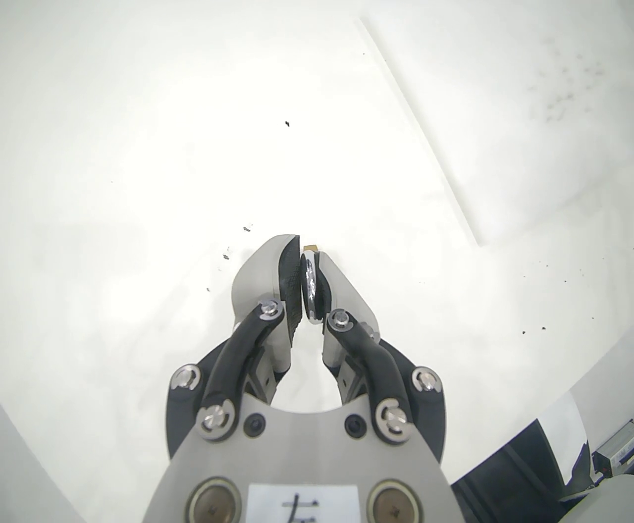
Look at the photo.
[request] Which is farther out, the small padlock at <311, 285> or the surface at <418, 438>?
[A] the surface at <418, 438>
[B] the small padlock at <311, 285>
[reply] [B]
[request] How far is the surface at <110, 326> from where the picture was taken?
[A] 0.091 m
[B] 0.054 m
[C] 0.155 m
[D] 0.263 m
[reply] [C]
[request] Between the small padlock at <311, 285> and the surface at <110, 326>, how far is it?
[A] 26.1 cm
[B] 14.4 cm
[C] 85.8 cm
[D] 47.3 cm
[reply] [B]
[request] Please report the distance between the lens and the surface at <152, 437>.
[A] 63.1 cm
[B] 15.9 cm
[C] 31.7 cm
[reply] [B]
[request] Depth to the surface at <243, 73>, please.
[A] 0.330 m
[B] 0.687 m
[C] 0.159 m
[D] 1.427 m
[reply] [C]
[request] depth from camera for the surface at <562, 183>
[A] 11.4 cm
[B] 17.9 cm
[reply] [B]
